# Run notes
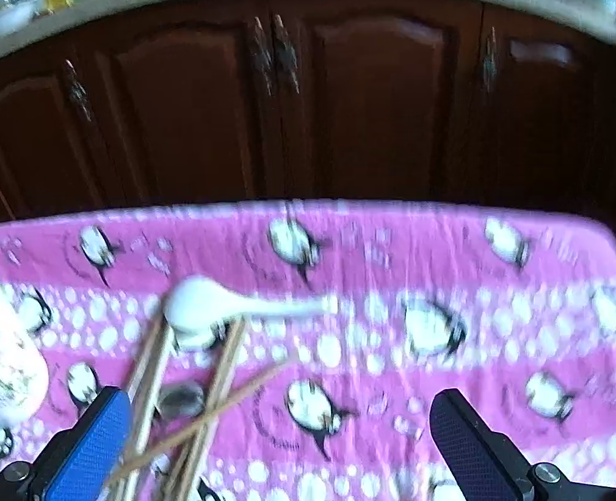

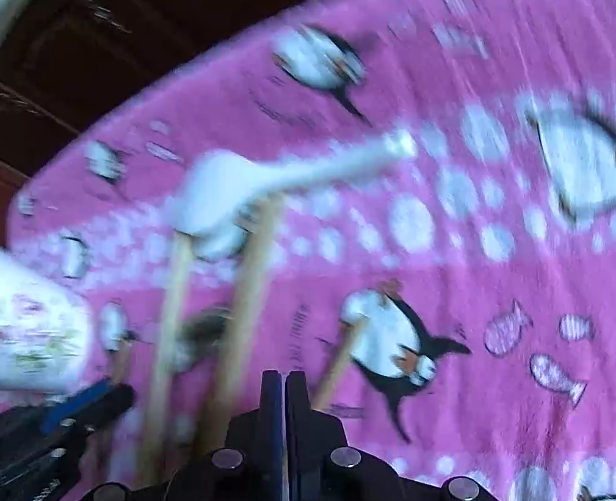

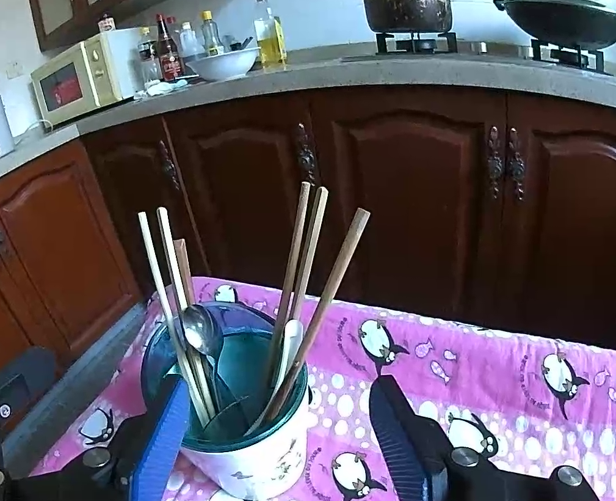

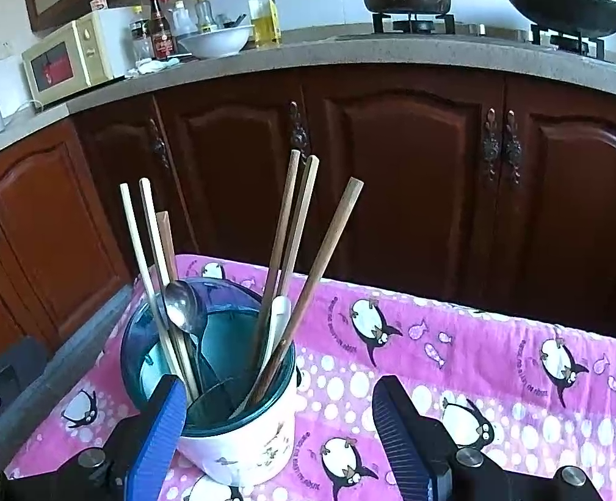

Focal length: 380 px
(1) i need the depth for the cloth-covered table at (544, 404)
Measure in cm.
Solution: 27.5 cm
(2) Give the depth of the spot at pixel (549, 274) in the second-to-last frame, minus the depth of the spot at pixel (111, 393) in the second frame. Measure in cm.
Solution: 52.6 cm
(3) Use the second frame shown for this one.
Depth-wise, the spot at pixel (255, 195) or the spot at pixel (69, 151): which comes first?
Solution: the spot at pixel (255, 195)
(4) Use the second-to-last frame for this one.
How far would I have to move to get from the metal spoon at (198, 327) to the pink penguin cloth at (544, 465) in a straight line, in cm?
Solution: 33.0 cm
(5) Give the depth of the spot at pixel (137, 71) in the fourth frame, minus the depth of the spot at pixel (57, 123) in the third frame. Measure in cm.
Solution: -31.5 cm
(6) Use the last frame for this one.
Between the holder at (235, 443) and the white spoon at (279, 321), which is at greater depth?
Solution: the white spoon
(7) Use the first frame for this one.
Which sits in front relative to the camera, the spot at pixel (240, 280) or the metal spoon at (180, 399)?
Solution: the metal spoon at (180, 399)
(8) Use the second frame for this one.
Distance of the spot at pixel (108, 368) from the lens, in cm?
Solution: 22.9 cm
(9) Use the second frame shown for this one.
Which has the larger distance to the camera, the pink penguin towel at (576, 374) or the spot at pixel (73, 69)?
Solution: the spot at pixel (73, 69)
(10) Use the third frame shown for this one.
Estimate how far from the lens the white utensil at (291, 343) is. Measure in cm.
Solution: 25.3 cm
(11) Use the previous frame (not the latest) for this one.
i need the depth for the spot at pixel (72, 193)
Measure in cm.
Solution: 103.5 cm
